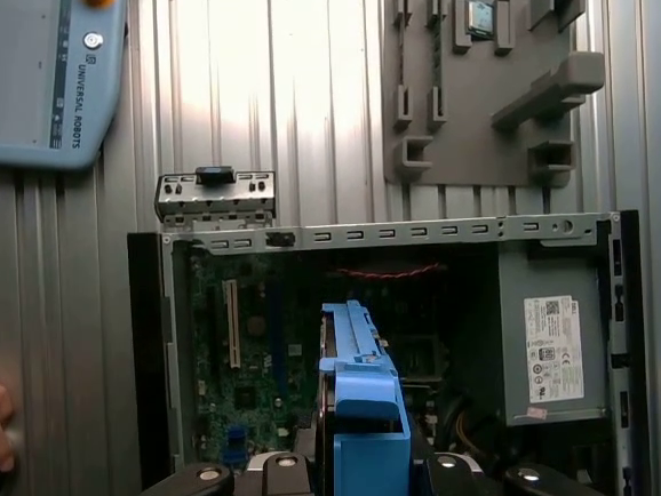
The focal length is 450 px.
**Give the depth of the spot at x=25, y=100 relative to the camera. (in meters) Return JSON.**
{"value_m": 0.427}

**From this vantage point, how far off is the spot at x=36, y=359, in meters? Return JSON.**
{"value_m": 0.454}

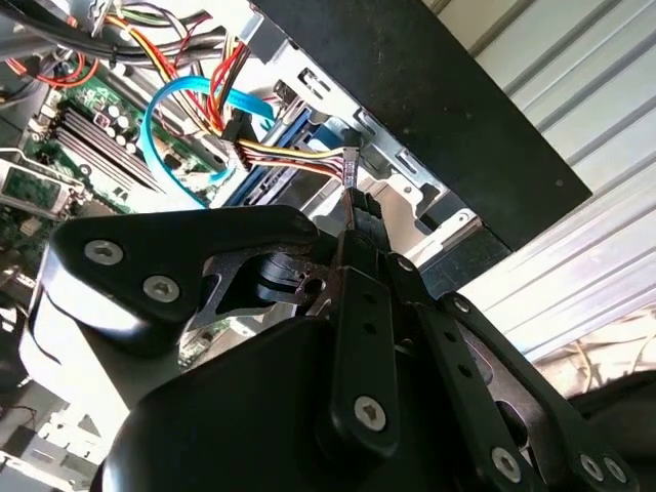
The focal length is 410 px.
**Give the depth of the spot at x=493, y=367 relative to the camera. (in meters) Return JSON.**
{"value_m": 0.107}

**From this vantage point, how far off is the spot at x=586, y=262, in meters? Return JSON.**
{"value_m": 0.367}

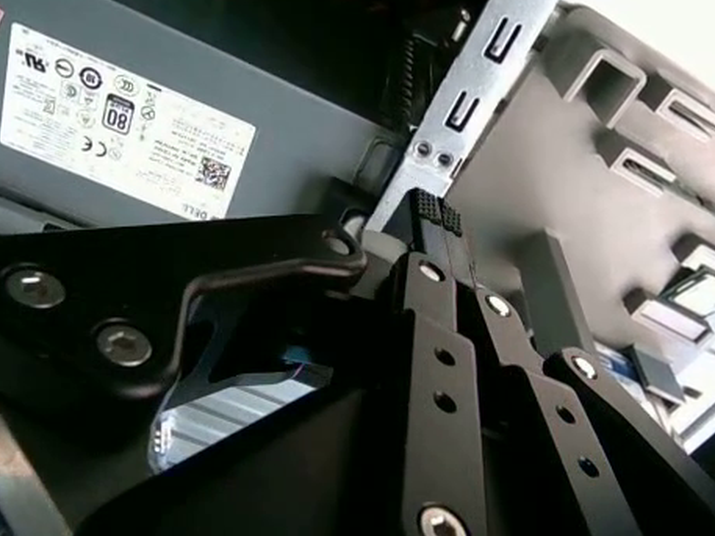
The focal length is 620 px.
**Give the depth of the spot at x=69, y=403 relative to the camera. (in meters) Return JSON.**
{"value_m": 0.070}

**From this vantage point, how far off is the spot at x=7, y=502, in meters? Return JSON.**
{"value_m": 0.071}

